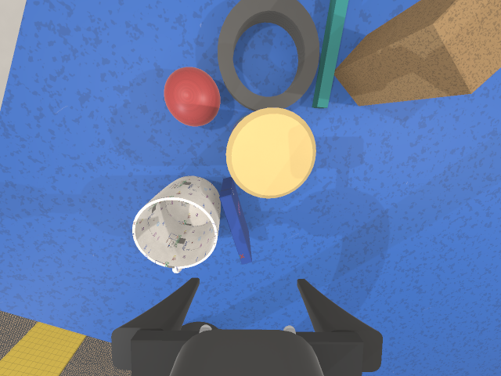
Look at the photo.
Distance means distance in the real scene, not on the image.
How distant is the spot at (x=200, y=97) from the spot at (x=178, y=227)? 17.4 centimeters
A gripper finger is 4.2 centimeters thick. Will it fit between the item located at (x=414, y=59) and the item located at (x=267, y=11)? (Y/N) N
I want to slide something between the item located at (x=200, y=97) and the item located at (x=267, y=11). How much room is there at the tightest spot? 0.9 centimeters
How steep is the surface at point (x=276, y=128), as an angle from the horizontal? 0 deg
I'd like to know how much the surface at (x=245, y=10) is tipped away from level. 0 deg
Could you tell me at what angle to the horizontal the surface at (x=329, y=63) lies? 1 deg
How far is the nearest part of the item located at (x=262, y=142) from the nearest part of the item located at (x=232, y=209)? 2.5 centimeters
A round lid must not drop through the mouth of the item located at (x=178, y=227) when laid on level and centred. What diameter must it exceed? 7.8 centimeters
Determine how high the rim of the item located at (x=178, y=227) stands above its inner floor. 8.0 centimeters
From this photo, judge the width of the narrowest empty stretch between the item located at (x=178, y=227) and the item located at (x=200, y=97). 6.4 centimeters
